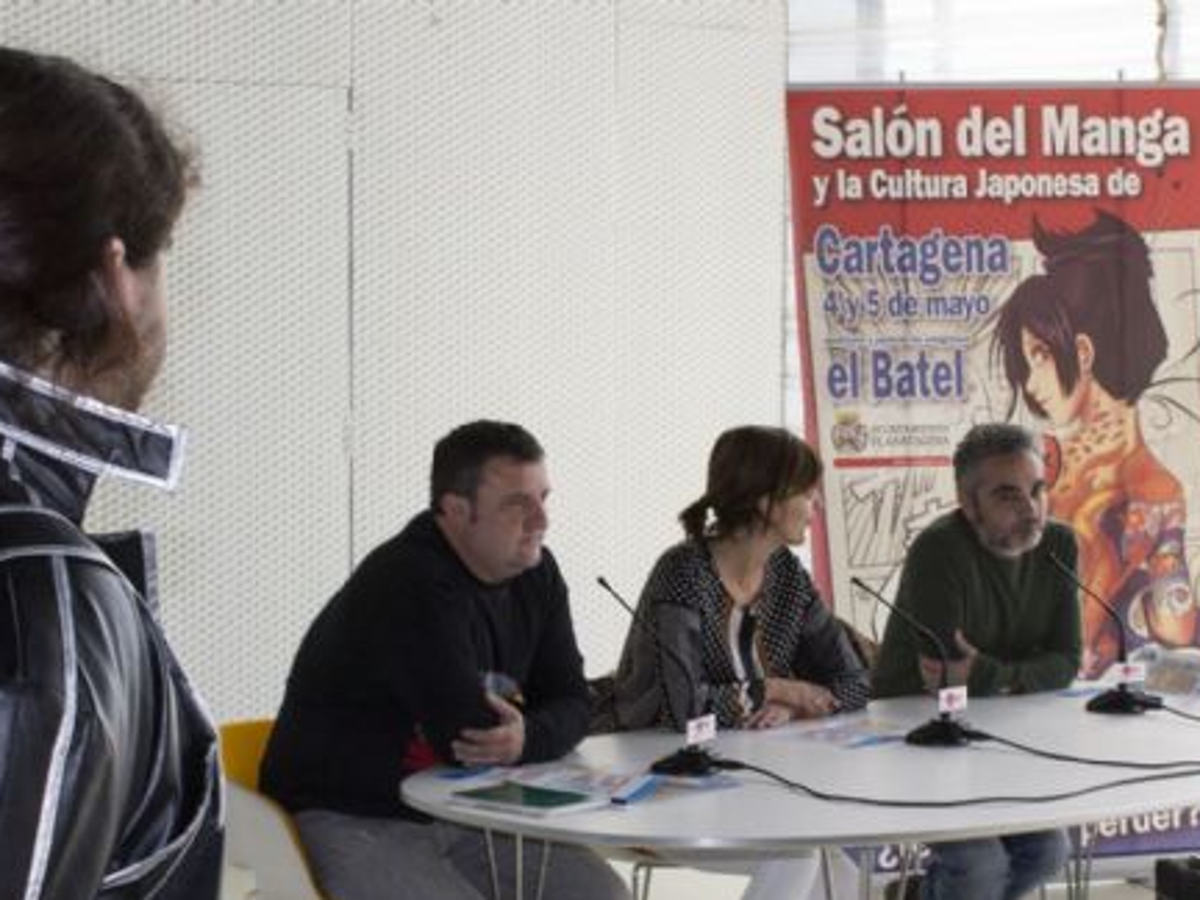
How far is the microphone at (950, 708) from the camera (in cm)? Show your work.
Opposite edges: (860, 578), (917, 745)
Real size parallel to the image plane: about 34.8 cm
Apparent size = sqrt((917 - 860)^2 + (745 - 578)^2) = 176 px
Focal length: about 2120 px
Depth = focal length * real size / apparent size = 2120 * 34.8 / 176 = 419.2 cm
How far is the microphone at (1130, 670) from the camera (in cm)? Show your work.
Opposite edges: (1053, 554), (1129, 715)
Real size parallel to the image plane: about 38.5 cm
Apparent size = sqrt((1129 - 1053)^2 + (715 - 554)^2) = 178 px
Depth = focal length * real size / apparent size = 2120 * 38.5 / 178 = 458.5 cm
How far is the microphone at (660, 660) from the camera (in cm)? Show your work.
Opposite edges: (659, 568), (659, 730)
Real size parallel to the image plane: about 29.2 cm
Apparent size = 730 - 568 = 162 px
Depth = focal length * real size / apparent size = 2120 * 29.2 / 162 = 382.1 cm
